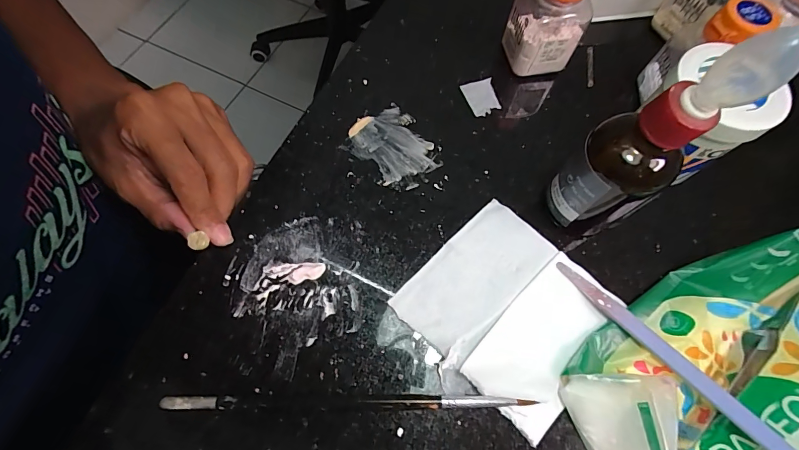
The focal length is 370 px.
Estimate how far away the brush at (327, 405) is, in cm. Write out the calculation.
Opposite edges: (158, 403), (539, 403)
True span across the view ~ 19.3 cm
Apparent span = 539 - 158 = 381 px
Depth = focal length * true span / apparent span = 370 * 19.3 / 381 = 18.7 cm
